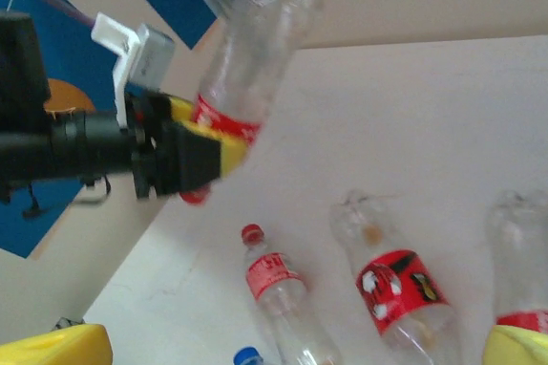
- Is the red-labelled bottle at (x=535, y=291) to the gripper's left or to its right?
- Right.
- Estimate how much forward motion is left before the fingertips come level with the red-labelled bottle at (x=535, y=291). (in meters)
- 0.163 m.
